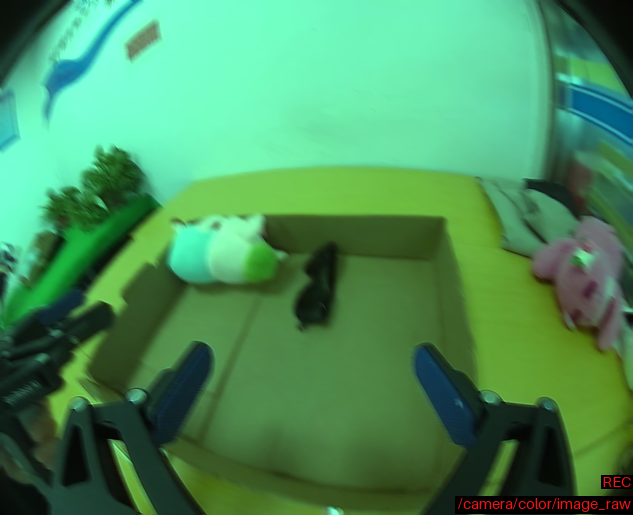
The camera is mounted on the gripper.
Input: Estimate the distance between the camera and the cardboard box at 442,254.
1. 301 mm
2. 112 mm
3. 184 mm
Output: 1.
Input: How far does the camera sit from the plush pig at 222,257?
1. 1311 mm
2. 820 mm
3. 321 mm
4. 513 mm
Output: 3.
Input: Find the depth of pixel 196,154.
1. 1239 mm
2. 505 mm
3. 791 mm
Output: 3.
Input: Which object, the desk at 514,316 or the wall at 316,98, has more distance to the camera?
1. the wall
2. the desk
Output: 1.
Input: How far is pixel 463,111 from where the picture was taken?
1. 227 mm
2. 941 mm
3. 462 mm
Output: 3.
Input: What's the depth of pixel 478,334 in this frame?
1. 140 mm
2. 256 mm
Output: 2.
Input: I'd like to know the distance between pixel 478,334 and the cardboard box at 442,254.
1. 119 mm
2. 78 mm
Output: 1.
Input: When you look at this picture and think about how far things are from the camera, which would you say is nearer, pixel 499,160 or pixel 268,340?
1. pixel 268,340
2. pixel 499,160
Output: 1.
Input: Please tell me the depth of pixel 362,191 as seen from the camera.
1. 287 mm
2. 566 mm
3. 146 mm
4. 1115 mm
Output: 2.
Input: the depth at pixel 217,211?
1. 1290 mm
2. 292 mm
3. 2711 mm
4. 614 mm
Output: 4.
